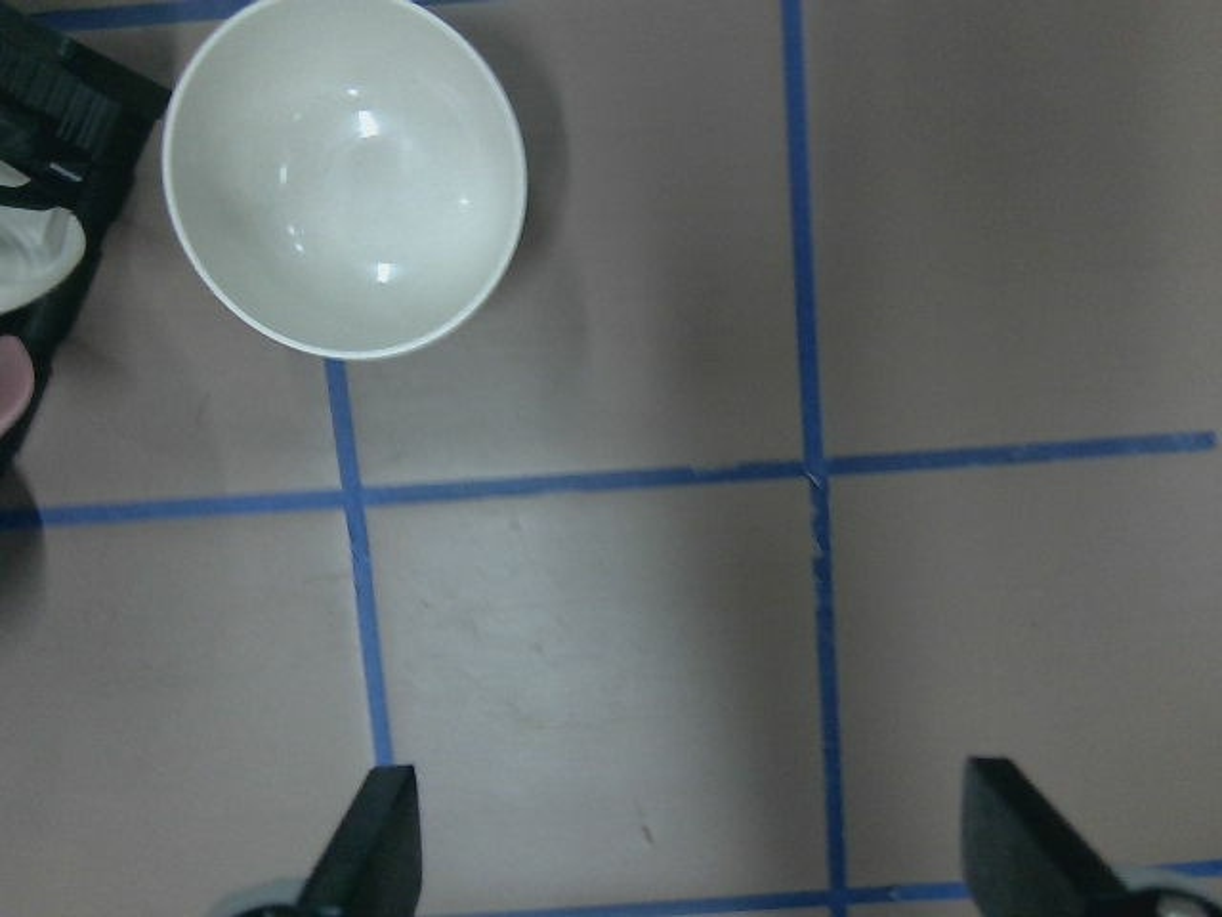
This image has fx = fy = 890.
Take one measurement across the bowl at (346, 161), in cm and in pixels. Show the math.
Real span: about 15.1 cm
Opposite edges: (165, 179), (526, 179)
Apparent span = 526 - 165 = 361 px
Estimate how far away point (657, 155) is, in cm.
43.7
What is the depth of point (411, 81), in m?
0.42
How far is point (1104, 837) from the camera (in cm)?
49.1
